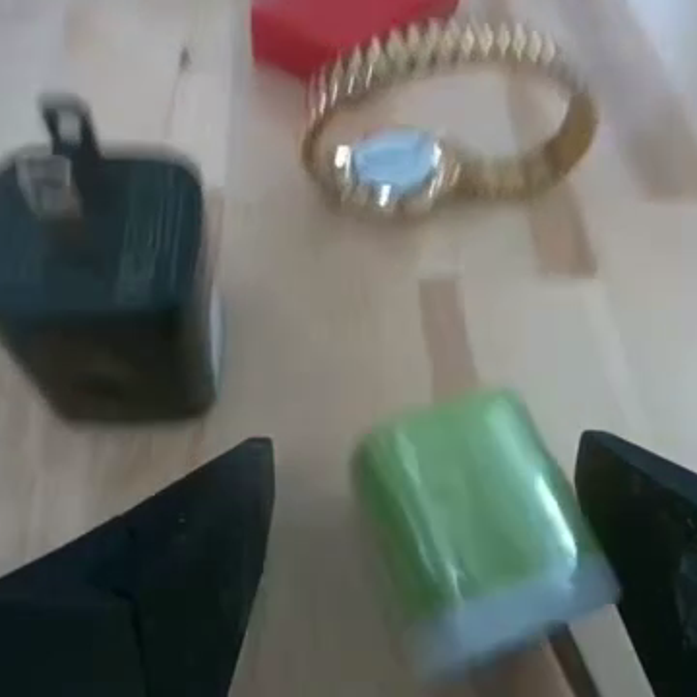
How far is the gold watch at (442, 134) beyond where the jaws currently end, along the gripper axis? approximately 3.2 in
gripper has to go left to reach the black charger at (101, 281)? yes
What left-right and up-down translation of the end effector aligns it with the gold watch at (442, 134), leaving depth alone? 0.3 in to the right, then 2.1 in up
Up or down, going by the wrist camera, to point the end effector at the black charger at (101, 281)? up
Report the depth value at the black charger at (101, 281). approximately 3.4 in
